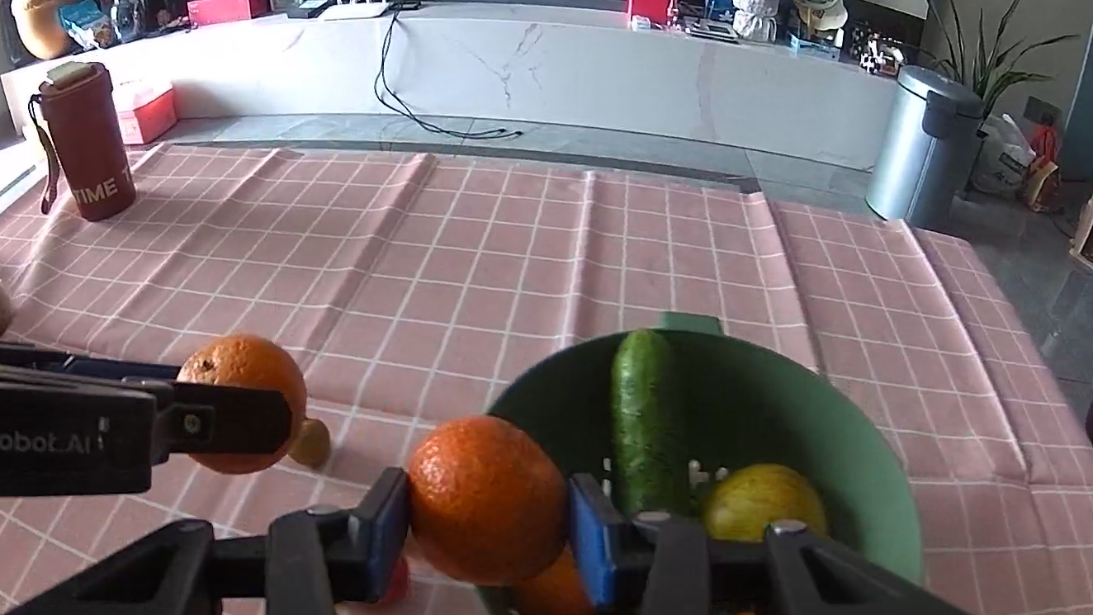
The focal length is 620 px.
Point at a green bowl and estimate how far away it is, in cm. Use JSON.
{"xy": [754, 407], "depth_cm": 28.8}
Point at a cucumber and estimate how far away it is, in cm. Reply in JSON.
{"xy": [644, 384], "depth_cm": 26.7}
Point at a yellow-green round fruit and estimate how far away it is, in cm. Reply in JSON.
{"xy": [758, 496], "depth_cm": 24.0}
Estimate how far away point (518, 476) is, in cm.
12.5
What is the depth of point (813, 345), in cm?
39.8
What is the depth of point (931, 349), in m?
0.400
